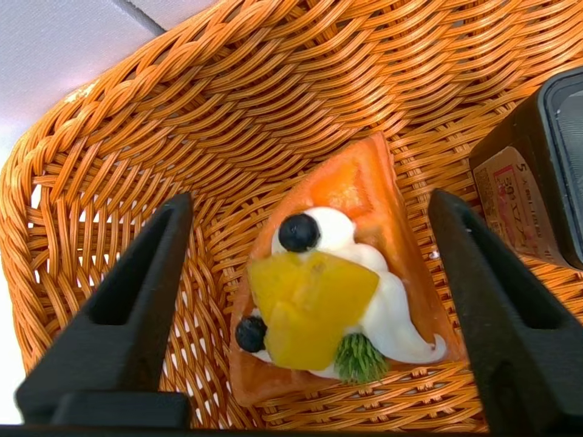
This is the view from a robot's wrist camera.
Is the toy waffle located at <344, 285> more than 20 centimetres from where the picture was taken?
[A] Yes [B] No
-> B
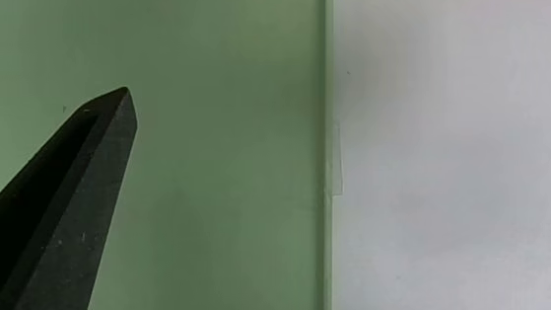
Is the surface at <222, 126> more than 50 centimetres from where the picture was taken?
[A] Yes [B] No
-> B
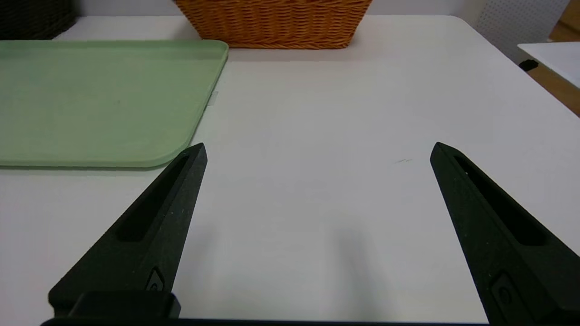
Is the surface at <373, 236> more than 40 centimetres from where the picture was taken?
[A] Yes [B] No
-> B
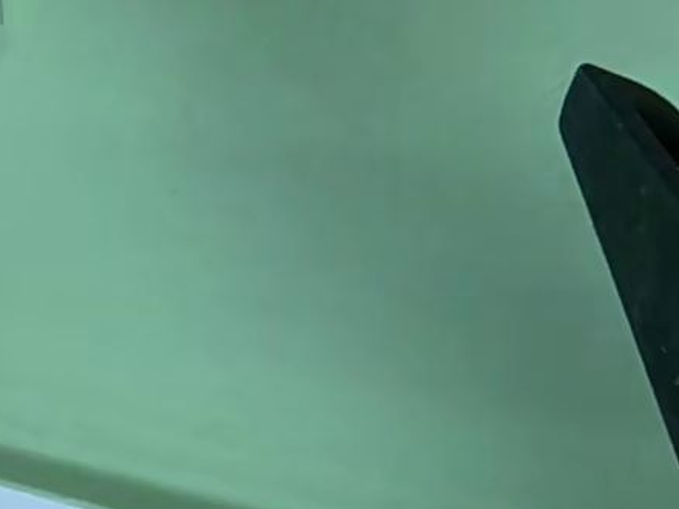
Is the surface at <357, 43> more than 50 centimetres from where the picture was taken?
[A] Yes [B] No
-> B
